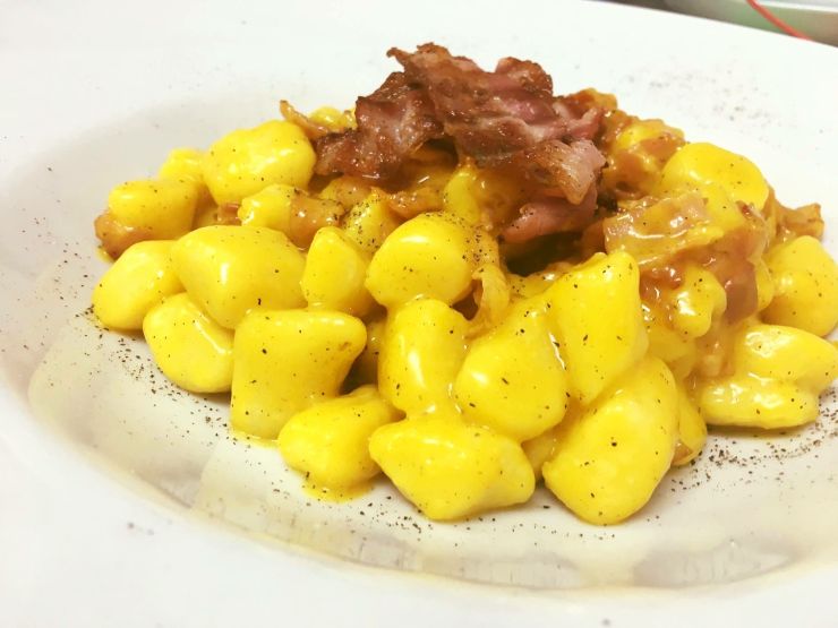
(1) What's the depth to the single gnocchi dumpling located at (452, 465)?
Solution: approximately 22.5 centimeters
(2) How far off is pixel (340, 437) from whoever took this picture?
Solution: approximately 23.4 centimeters
(3) What distance is pixel (66, 490) from the camera at?
Solution: approximately 21.0 centimeters
(4) Which is nearer to us in this shot, pixel (805, 430) or pixel (130, 146)?
Solution: pixel (805, 430)
